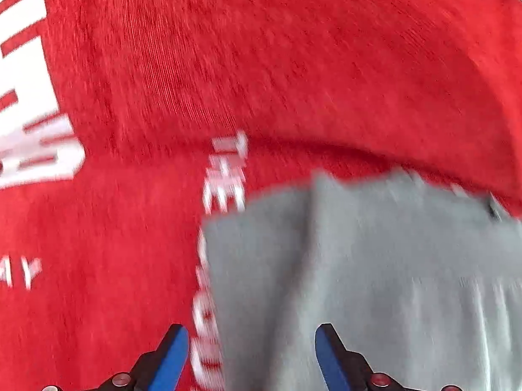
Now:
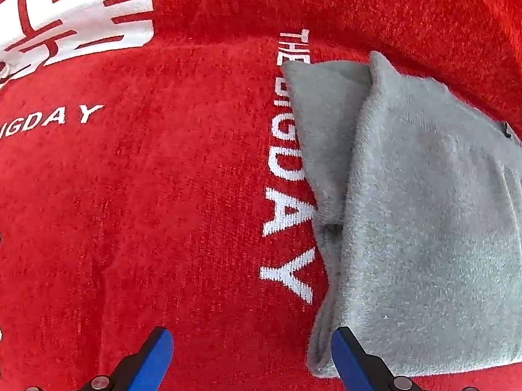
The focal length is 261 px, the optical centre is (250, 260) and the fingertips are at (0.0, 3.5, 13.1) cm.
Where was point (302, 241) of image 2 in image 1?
out of view
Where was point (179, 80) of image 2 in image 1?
[108, 232]
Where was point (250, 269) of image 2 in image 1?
out of view
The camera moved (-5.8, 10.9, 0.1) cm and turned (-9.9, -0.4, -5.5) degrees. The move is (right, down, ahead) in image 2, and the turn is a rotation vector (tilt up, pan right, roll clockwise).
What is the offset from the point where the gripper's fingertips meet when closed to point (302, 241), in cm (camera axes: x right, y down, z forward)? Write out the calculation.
Same point in image 1: out of view, so can't triangulate
Estimated depth ≈ 16.6 cm
Right of the camera = (x − centre x) × depth / focal length = (302 − 250) × 16.6 / 261 = 3.3 cm
Down from the camera = (y − centre y) × depth / focal length = (241 − 260) × 16.6 / 261 = -1.2 cm
Offset = (right, down, depth) − fingertips = (3.3, -1.2, 16.6) − (0.0, 3.5, 13.1) = (3.3, -4.7, 3.5) cm
Between the fingers? no
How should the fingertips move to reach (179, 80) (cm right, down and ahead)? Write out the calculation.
Same point in image 1: (108, 232)
Lens distortion: too large to triangulate
Estimated depth ≈ 21.2 cm
Right of the camera ≈ -7.2 cm
Down from the camera ≈ -18.3 cm
Offset = (right, down, depth) − fingertips = (-7.2, -18.3, 21.2) − (0.0, 3.5, 13.1) = (-7.2, -21.8, 8.1) cm
Between the fingers? no
